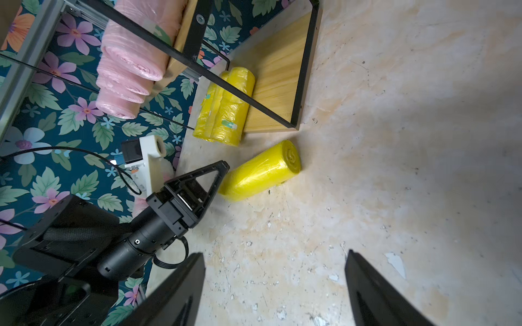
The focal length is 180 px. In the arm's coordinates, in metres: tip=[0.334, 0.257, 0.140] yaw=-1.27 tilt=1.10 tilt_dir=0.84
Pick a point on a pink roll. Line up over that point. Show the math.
Pink roll: pixel (134, 83)
Going straight down, the gripper lands at: (364, 254)
Offset right in the picture: about -0.151 m
Offset up in the picture: about 0.166 m
Picture right, in the arm's axes = (cos(yaw), sin(yaw)) = (cos(-1.27), sin(-1.27)) = (0.296, -0.955)
Picture up, in the arm's axes = (-sin(yaw), cos(yaw)) = (0.955, 0.296)
Move = offset right * picture right + offset up * picture up = -0.151 * (0.296, -0.955) + 0.166 * (0.955, 0.296) = (0.114, 0.193) m
Goal = tip + move = (0.334, 0.257) + (0.114, 0.193) = (0.448, 0.450) m
Distance to move = sqrt(0.114^2 + 0.193^2) = 0.224 m
Lined up already (within 0.02 m)? 0.224 >= 0.02, so no
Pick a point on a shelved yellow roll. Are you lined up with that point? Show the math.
Shelved yellow roll: pixel (218, 94)
Going straight down, the gripper lands at: (364, 254)
Offset right in the picture: about -0.203 m
Offset up in the picture: about 0.264 m
Picture right, in the arm's axes = (cos(yaw), sin(yaw)) = (cos(-1.27), sin(-1.27)) = (0.296, -0.955)
Picture up, in the arm's axes = (-sin(yaw), cos(yaw)) = (0.955, 0.296)
Move = offset right * picture right + offset up * picture up = -0.203 * (0.296, -0.955) + 0.264 * (0.955, 0.296) = (0.192, 0.272) m
Goal = tip + move = (0.334, 0.257) + (0.192, 0.272) = (0.526, 0.529) m
Distance to move = sqrt(0.192^2 + 0.272^2) = 0.333 m
Lined up (within 0.02 m)? 0.333 >= 0.02, so no
